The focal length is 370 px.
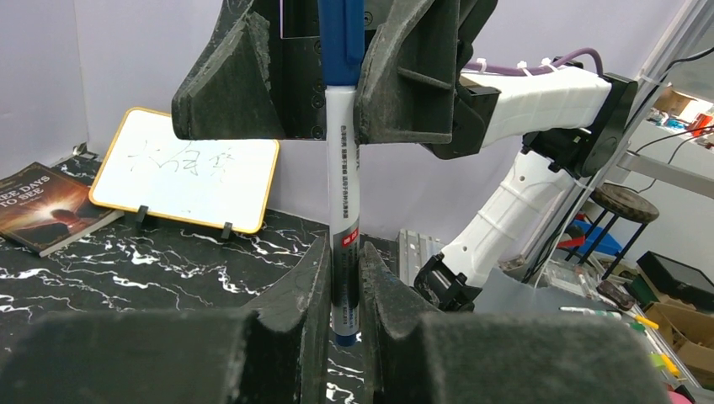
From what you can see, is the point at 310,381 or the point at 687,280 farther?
the point at 687,280

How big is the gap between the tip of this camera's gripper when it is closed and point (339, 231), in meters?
0.03

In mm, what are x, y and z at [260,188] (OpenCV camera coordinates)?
(-173, -32, 701)

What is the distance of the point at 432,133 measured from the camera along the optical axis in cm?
14.7

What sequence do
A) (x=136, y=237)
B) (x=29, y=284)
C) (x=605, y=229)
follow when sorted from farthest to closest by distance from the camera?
(x=605, y=229), (x=136, y=237), (x=29, y=284)

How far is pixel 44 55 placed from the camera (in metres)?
0.66

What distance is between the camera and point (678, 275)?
6.447 ft

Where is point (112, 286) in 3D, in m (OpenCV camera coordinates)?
(-0.344, 0.117, 0.521)

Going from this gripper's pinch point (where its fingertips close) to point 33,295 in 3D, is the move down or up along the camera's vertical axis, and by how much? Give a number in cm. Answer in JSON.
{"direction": "down", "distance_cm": 10.2}

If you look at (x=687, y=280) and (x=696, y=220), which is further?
(x=696, y=220)

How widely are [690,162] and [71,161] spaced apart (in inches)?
119.82

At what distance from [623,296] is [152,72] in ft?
3.66

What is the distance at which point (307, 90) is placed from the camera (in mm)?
176

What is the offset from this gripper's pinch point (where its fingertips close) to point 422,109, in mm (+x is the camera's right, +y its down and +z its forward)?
(32, -59, 4)

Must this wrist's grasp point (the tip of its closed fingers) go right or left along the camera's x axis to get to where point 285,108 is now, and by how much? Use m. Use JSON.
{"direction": "left", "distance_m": 0.030}

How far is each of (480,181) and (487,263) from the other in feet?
1.01

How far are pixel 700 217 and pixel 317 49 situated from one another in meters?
2.91

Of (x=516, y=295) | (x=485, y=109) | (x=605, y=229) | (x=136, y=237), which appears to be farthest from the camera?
(x=605, y=229)

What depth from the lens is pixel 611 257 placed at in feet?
7.21

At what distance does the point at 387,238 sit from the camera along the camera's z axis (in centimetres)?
85.7

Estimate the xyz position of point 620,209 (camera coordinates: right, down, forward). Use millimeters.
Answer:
(1294, 22, 1722)

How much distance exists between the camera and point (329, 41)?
100 mm

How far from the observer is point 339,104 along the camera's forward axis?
10.7 centimetres

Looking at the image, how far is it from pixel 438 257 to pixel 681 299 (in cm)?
222.6

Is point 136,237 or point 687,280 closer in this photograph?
point 136,237

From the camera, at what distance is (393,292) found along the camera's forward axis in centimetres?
9.1

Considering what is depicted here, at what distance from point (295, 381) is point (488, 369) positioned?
0.117 feet
